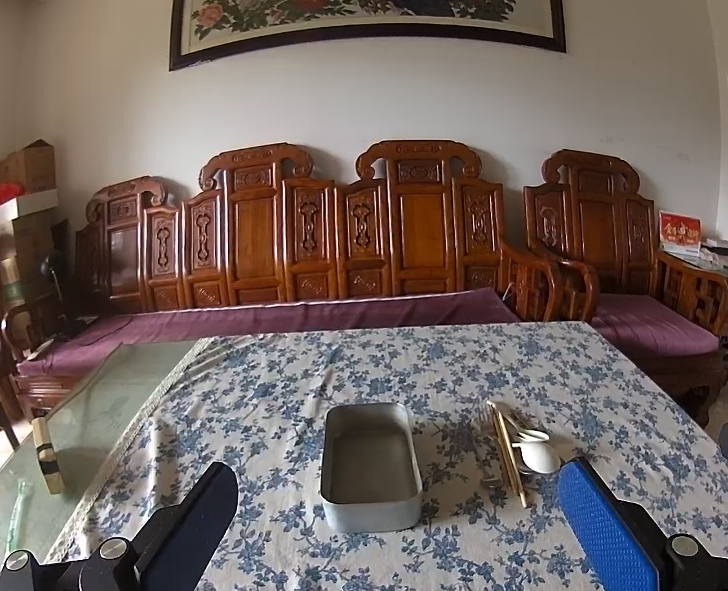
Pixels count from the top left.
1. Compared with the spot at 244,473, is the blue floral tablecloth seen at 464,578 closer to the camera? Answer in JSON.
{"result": true}
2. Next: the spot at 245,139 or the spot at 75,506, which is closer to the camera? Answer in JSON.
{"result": "spot at 75,506"}
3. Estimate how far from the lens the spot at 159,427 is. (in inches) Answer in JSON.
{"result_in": 24.8}
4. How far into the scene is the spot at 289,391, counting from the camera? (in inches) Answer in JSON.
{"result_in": 29.4}
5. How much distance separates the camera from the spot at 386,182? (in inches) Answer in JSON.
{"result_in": 63.9}
